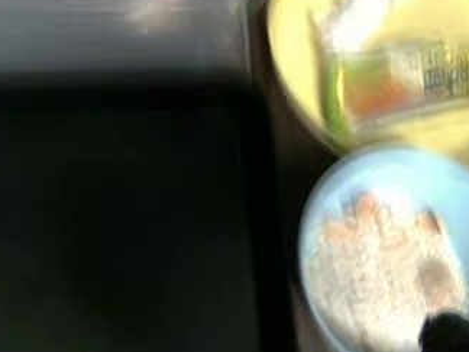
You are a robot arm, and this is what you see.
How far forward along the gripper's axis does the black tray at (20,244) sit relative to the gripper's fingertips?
About 14.9 cm, forward only.
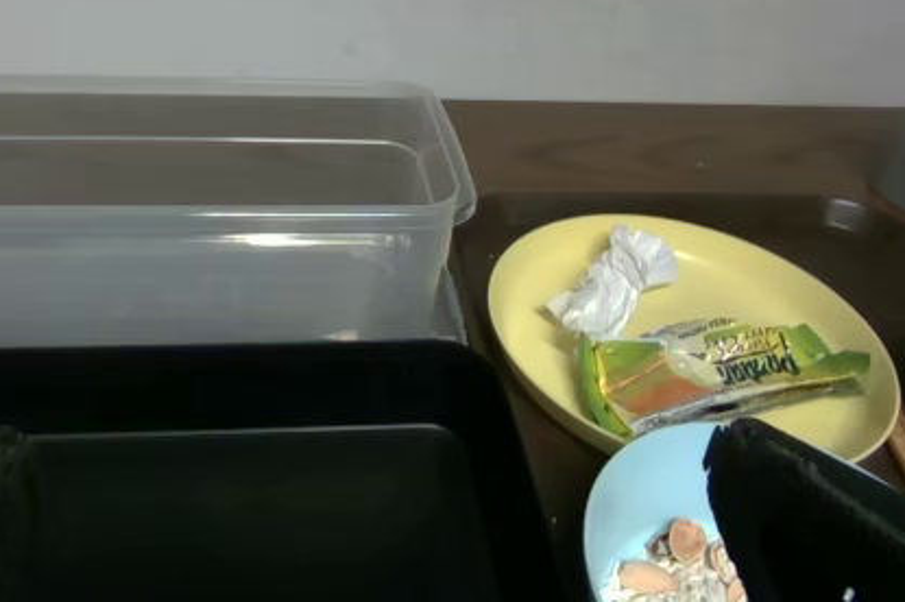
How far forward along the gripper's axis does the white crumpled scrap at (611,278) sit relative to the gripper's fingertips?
About 23.6 cm, forward only.
